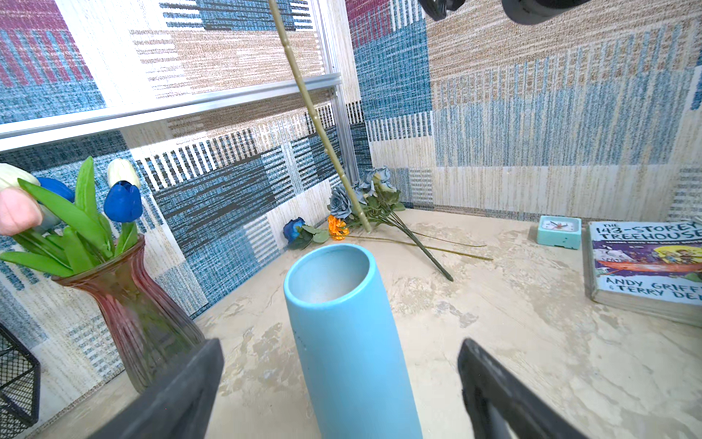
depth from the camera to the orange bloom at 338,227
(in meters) Its depth is about 0.654 metres.
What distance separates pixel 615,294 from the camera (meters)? Close to 0.329 metres.
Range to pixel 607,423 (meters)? Looks like 0.237 metres.
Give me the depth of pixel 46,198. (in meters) Estimated at 0.273 metres.
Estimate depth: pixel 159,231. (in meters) Somewhere near 0.495 metres.
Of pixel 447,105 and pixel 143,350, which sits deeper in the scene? The farther one is pixel 447,105.
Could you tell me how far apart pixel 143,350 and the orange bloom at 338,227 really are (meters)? Around 0.436 metres, point to point.
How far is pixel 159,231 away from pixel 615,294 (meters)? Roughly 0.752 metres in a straight line.
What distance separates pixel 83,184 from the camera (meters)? The depth is 0.309 metres.
